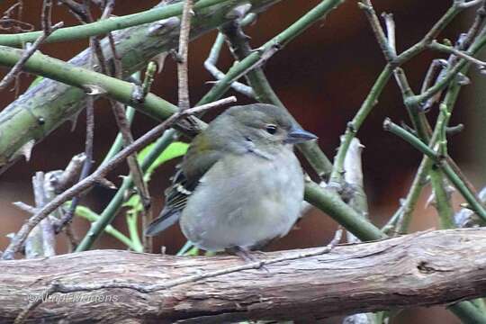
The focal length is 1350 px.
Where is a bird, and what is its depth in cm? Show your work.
Pixel: (238, 181)
Endpoints: (192, 242), (289, 114)
Span in pixels = sqrt((289 - 192)**2 + (242 - 114)**2) = 161 px
Physical span ~ 6.8 cm
Depth = focal length * physical span / span in pixels = 1350 * 6.8 / 161 = 57.0 cm
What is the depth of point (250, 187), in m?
0.56
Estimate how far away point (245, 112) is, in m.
0.60
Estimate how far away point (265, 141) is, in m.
0.60
